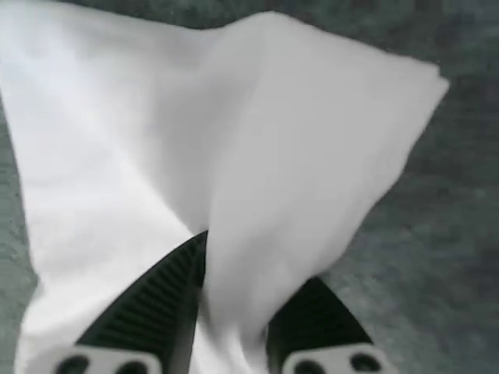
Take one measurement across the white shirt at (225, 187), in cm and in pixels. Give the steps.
True size ≈ 14.7 cm
Opposite edges: (22, 187), (390, 187)
Size in the image = 390 - 22 = 368 px
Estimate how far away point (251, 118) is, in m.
0.12
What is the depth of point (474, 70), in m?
0.11
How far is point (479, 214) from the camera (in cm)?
13.2
